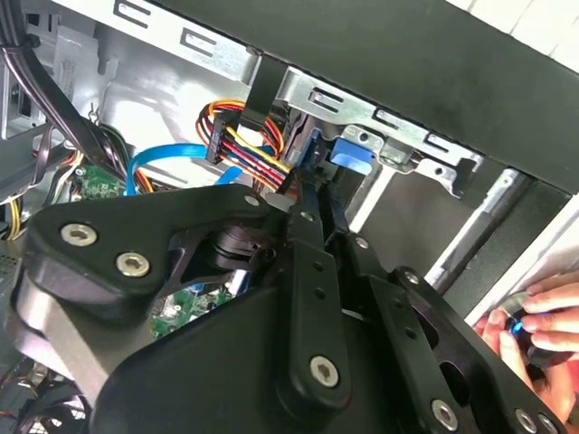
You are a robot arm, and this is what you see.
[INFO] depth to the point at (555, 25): 27cm
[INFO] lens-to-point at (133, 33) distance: 12cm
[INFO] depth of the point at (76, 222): 7cm
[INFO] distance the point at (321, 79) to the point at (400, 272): 7cm
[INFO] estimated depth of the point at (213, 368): 6cm
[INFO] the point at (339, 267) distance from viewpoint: 12cm
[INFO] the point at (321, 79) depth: 12cm
